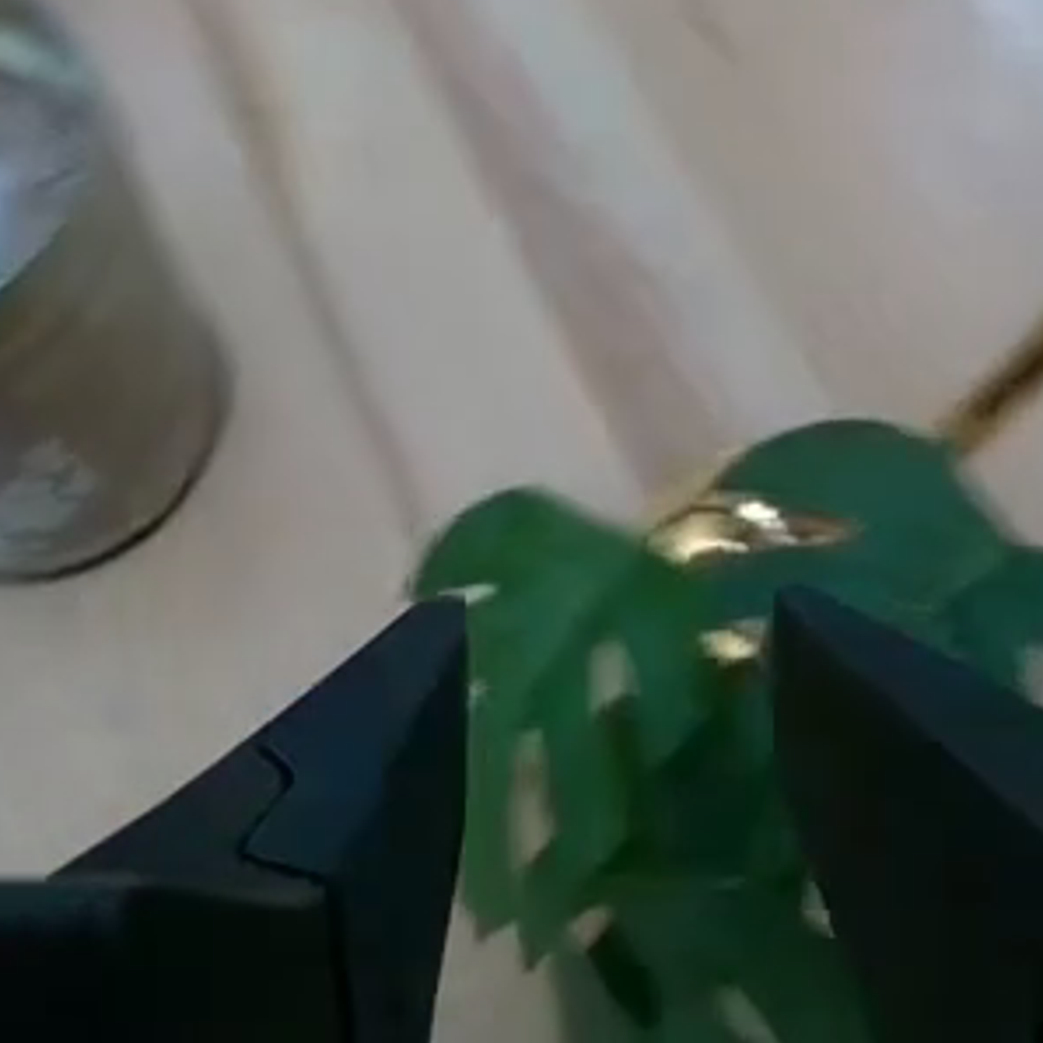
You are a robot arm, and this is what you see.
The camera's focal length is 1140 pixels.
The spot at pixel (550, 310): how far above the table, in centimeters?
Measured up from the table, the spot at pixel (550, 310) is at 0.0 centimeters.
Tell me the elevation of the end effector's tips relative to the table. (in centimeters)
The fingertips are 11.1 centimeters off the table.
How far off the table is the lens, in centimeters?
The camera is 21.9 centimeters above the table.
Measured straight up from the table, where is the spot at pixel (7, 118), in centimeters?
Relative to the table, the height of the spot at pixel (7, 118) is 7.1 centimeters.
